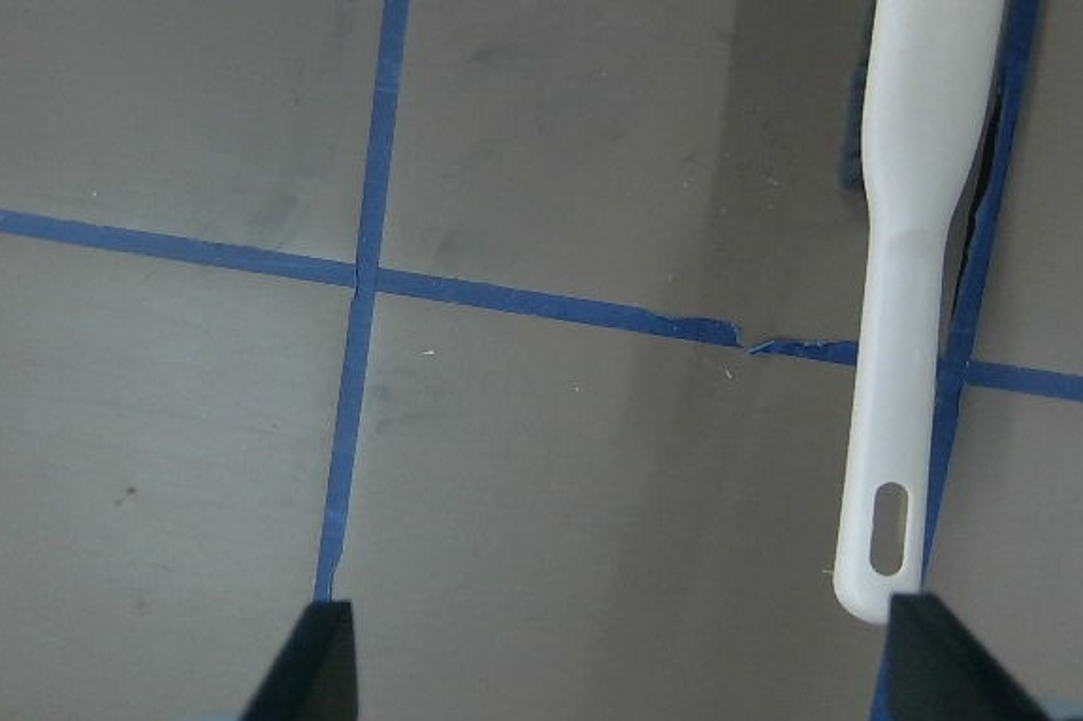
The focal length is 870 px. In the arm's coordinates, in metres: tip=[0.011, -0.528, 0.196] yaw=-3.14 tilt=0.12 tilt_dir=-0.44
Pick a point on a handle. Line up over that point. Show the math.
Handle: at (901, 305)
Spot straight below the gripper: (636, 424)
Error right in the image: about 0.086 m
Error up in the image: about 0.052 m
Image right, in the arm's axes = (cos(yaw), sin(yaw)) = (cos(-3.14), sin(-3.14)) = (-1.000, -0.002)
Image up, in the arm's axes = (-sin(yaw), cos(yaw)) = (0.002, -1.000)
Move = error right * image right + error up * image up = 0.086 * (-1.000, -0.002) + 0.052 * (0.002, -1.000) = (-0.086, -0.052) m
Target = tip + move = (0.011, -0.528) + (-0.086, -0.052) = (-0.075, -0.580) m
Distance to move = sqrt((-0.086)^2 + (-0.052)^2) = 0.100 m
Lined up already (within 0.02 m)? 0.100 >= 0.02, so no
